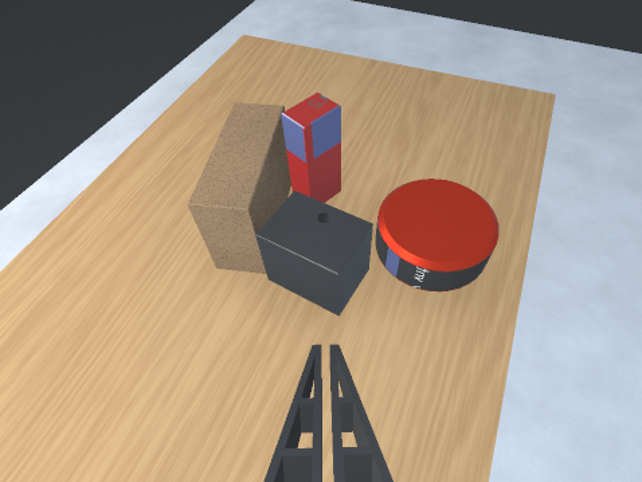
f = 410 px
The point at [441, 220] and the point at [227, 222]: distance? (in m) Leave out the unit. 0.146
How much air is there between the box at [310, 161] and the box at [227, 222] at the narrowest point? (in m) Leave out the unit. 0.005
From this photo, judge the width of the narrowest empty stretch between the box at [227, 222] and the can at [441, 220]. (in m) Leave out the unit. 0.078
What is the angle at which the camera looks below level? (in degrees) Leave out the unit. 53
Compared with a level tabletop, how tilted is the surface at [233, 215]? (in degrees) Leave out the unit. 89
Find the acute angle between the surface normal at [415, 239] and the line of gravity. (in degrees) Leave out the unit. 0
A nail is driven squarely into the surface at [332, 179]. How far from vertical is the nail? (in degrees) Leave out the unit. 90
